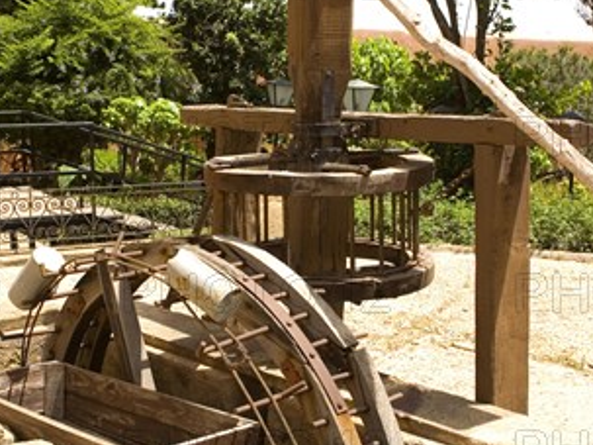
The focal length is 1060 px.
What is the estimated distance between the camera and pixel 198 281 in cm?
397

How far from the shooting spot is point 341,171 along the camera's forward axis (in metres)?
4.51

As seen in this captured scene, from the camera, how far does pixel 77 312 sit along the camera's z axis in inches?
205

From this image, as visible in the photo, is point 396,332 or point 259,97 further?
point 259,97

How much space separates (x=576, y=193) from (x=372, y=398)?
1397cm

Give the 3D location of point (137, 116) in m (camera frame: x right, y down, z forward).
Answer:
(-2.26, -1.51, 15.21)

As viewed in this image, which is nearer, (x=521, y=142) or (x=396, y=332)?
(x=521, y=142)

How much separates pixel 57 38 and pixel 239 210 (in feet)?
30.7

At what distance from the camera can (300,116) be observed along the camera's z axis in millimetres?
4808

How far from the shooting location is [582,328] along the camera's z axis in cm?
883

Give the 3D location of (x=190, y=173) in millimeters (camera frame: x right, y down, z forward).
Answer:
(-1747, -812, 17642)

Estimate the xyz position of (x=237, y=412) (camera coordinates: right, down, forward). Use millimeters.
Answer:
(-250, 809, 4575)

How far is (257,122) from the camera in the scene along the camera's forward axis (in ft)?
19.3

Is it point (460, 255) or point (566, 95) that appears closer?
point (460, 255)

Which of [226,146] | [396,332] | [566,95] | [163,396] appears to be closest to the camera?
[163,396]

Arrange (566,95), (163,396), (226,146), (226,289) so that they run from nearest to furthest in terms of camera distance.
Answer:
(226,289) < (163,396) < (226,146) < (566,95)

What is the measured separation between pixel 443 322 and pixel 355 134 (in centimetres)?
430

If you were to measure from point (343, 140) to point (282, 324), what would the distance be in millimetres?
1200

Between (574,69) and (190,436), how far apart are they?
3194 centimetres

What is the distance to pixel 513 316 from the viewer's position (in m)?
4.88

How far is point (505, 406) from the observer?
16.1ft

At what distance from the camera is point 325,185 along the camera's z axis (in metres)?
4.31

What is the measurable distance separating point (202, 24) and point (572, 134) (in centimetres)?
1994
